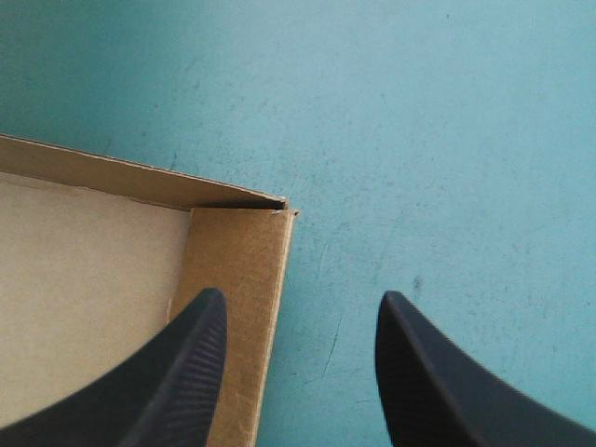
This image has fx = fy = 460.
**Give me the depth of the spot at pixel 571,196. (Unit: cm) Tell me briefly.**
36.4 cm.

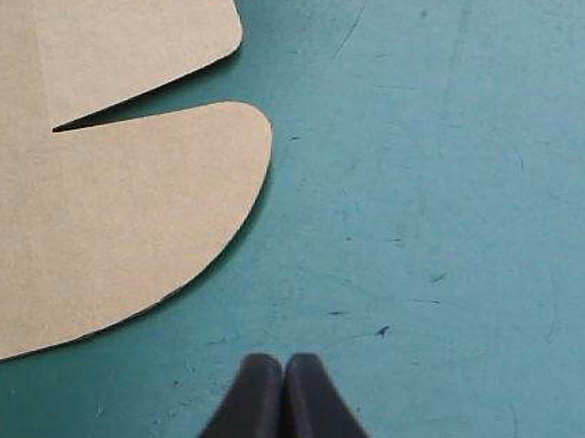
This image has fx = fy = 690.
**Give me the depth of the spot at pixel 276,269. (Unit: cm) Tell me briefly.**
28.2 cm.

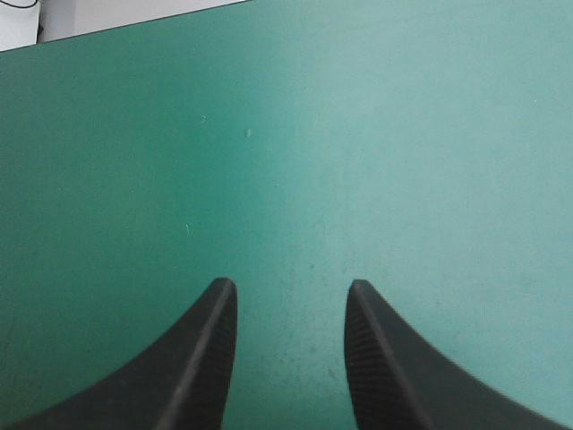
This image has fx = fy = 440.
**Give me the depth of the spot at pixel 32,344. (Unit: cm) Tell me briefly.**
35.5 cm.

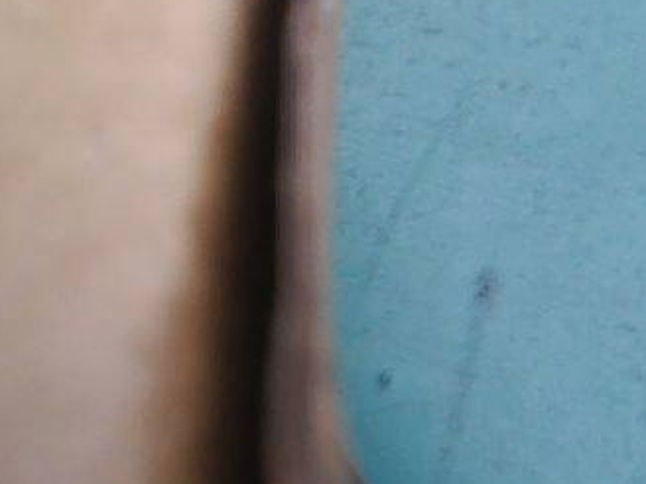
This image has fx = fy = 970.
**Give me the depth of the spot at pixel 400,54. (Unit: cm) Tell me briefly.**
28.8 cm.

